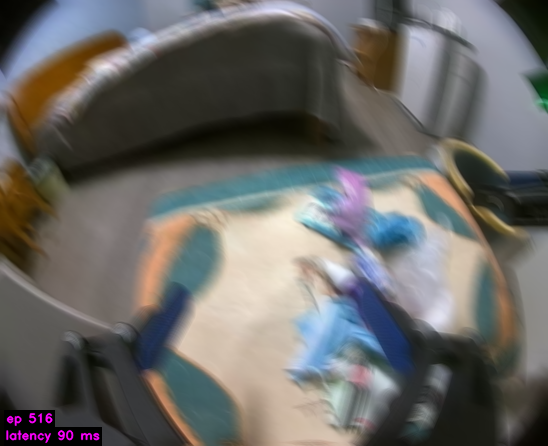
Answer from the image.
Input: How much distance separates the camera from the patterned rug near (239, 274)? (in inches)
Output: 9.3 inches
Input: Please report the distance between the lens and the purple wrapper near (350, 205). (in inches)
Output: 9.1 inches
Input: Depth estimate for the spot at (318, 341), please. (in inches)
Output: 6.4 inches
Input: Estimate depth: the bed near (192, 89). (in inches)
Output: 22.5 inches
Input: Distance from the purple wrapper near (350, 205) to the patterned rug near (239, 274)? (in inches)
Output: 5.9 inches
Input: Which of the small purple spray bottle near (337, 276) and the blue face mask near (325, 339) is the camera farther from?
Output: the small purple spray bottle
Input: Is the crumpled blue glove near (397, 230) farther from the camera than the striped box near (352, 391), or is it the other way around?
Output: the crumpled blue glove
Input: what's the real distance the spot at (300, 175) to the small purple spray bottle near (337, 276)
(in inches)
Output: 6.4 inches
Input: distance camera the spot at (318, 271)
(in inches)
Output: 9.2 inches
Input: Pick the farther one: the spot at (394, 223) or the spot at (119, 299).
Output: the spot at (119, 299)
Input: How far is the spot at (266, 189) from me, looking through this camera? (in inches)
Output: 11.7 inches
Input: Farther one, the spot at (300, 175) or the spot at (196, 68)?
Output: the spot at (196, 68)
